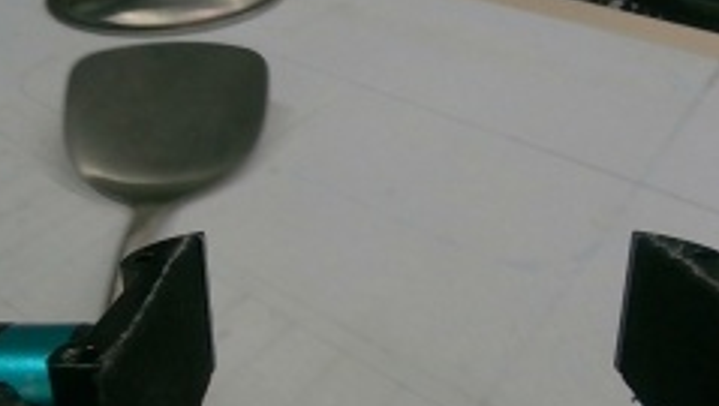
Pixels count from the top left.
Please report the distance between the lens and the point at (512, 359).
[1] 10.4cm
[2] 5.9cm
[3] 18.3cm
3
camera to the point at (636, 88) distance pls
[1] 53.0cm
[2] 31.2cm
2
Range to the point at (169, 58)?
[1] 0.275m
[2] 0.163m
1
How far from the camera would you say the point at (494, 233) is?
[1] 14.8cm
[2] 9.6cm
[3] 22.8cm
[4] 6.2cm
3
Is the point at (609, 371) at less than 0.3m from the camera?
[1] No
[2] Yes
2
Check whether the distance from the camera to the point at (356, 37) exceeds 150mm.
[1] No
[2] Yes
2
